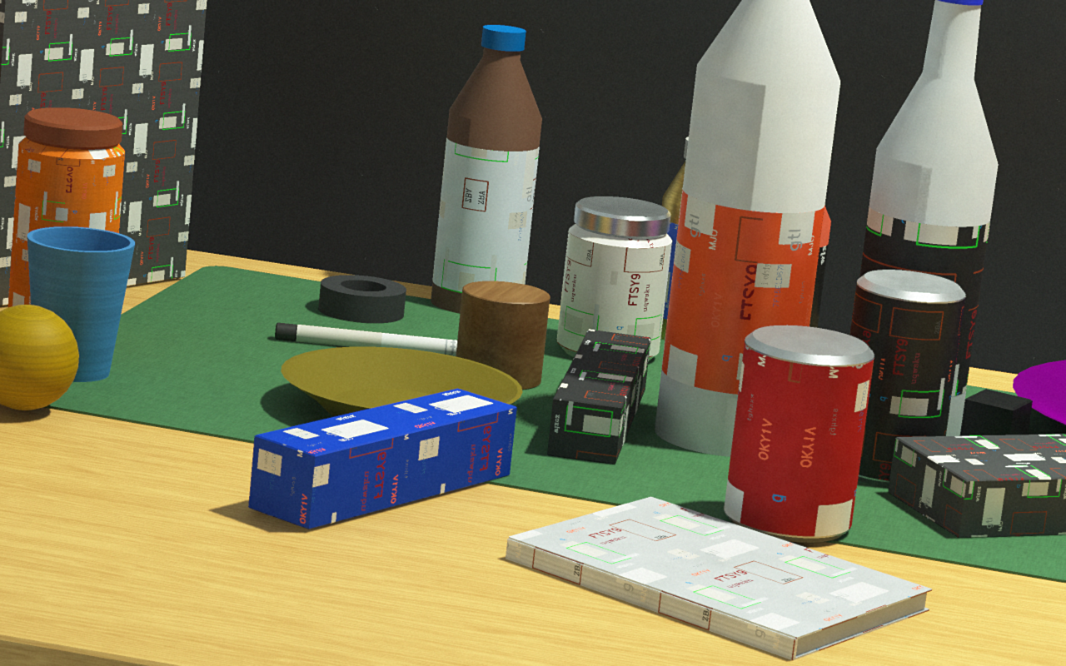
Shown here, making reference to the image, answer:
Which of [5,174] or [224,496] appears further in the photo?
[5,174]

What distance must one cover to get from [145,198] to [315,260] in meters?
0.49

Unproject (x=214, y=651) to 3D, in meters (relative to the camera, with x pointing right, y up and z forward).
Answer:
(-0.155, -0.155, 1.581)

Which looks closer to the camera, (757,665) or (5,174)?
(757,665)

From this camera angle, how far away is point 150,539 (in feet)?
5.70

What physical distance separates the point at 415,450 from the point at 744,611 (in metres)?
0.24

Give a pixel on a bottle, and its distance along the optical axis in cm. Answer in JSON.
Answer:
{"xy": [488, 173], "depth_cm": 225.5}

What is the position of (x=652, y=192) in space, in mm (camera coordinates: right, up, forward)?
(98, 115, 2659)

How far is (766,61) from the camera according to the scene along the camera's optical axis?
6.386 ft

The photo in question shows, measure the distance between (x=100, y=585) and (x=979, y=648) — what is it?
458 millimetres

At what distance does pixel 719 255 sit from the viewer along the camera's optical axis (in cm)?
197.3

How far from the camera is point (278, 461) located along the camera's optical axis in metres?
1.78

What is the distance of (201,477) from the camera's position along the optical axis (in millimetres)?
1853

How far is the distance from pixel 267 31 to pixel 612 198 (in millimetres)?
579

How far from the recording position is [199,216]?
2.74 metres

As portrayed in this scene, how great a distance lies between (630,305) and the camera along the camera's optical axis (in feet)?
7.12

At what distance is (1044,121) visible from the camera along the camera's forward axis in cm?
258.0

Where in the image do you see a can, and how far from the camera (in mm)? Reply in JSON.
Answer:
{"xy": [799, 433], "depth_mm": 1824}

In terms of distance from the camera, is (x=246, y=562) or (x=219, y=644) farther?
(x=246, y=562)
